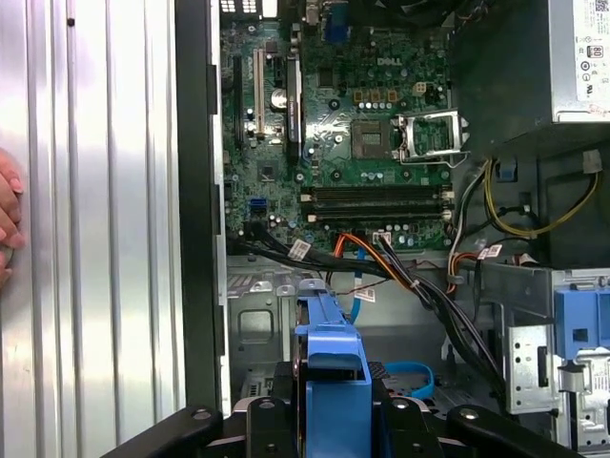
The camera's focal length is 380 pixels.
Question: In the actual world, the surface at [150, 330] is how far from the disk @ [334, 354]?
Answer: 13.1 inches.

Question: In the actual world, the surface at [588, 428] is how far from the surface at [526, 294]?
Answer: 4.0 inches.

Question: In the actual world, the surface at [348, 417] is how far from the surface at [97, 27]?
Answer: 18.2 inches.

Question: In the actual world, the surface at [549, 15] is how far from the surface at [267, 333]?
Answer: 14.5 inches.

Question: Could you figure out which of the surface at [348, 417] and the surface at [150, 330] is farther away?
Answer: The surface at [150, 330].

Question: Tell me the distance from the camera to the surface at [267, 333].
Answer: 16.1 inches.

Question: Compute the depth of the disk @ [334, 354] in camera coordinates.
Answer: 4.8 inches.

Question: From this vantage point, how far off is the surface at [549, 15]?
Answer: 10.6 inches.

